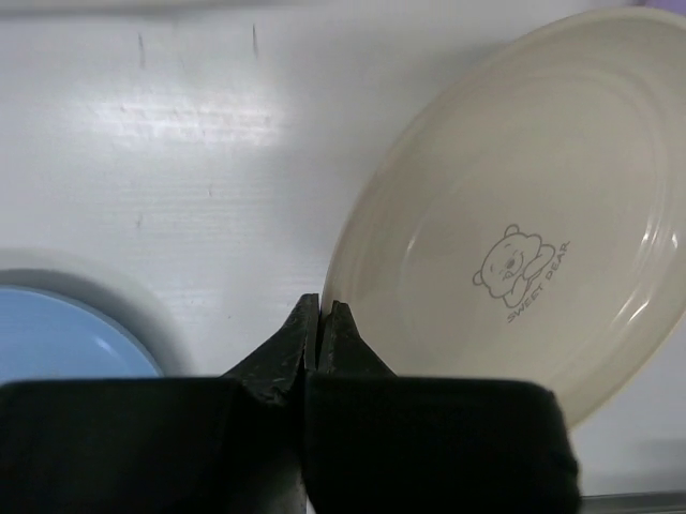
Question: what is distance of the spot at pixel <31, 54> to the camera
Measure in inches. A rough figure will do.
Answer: 9 inches

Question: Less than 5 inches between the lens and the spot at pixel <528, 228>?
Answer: no

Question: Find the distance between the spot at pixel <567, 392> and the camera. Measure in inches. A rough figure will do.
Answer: 9 inches

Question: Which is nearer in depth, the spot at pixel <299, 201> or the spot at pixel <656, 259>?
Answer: the spot at pixel <656, 259>

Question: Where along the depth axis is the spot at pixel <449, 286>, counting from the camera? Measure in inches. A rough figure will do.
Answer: 7 inches

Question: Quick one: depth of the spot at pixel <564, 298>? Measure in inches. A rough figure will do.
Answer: 8 inches

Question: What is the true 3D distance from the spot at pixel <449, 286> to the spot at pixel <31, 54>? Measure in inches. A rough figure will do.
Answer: 10 inches

